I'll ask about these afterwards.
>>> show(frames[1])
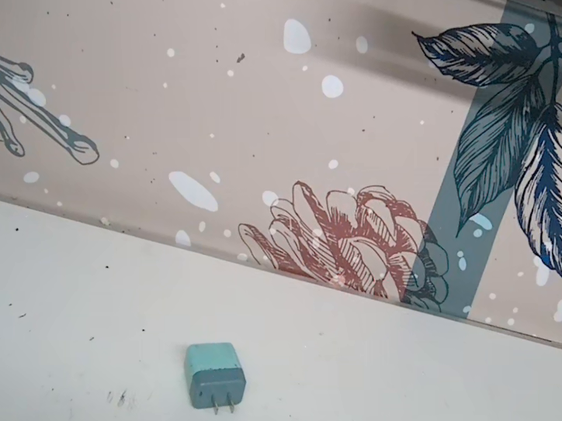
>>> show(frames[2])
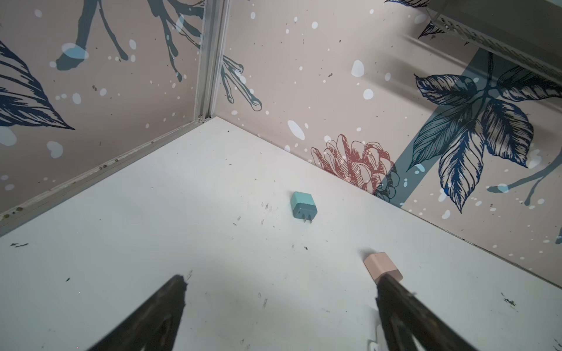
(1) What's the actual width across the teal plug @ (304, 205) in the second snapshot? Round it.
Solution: 0.05 metres
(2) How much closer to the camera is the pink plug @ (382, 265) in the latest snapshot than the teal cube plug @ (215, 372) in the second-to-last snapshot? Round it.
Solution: 0.09 metres
